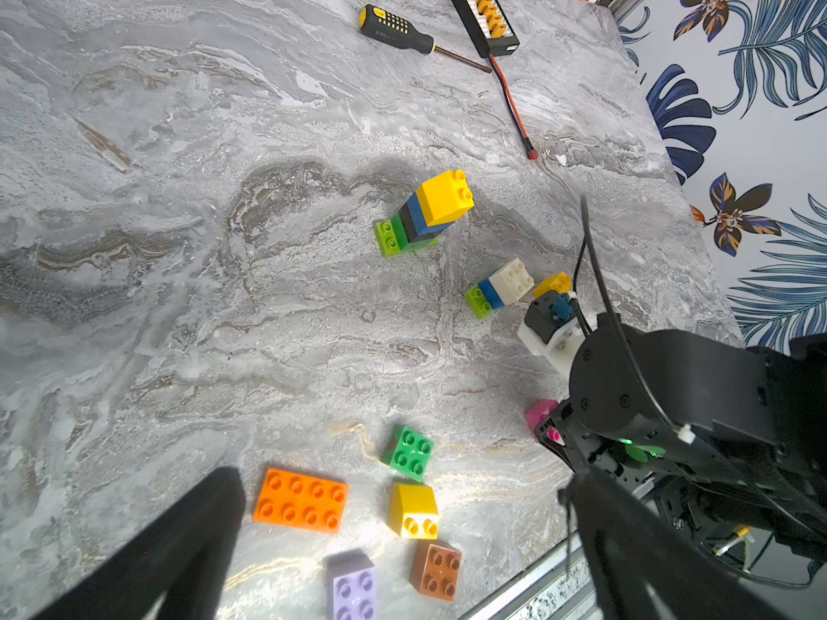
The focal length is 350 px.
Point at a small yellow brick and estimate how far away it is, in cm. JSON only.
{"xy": [562, 278], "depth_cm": 41.6}
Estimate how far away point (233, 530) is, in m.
0.093
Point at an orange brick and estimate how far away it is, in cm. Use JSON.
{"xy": [302, 502], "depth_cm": 25.9}
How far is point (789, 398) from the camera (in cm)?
17.6
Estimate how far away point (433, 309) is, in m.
0.359
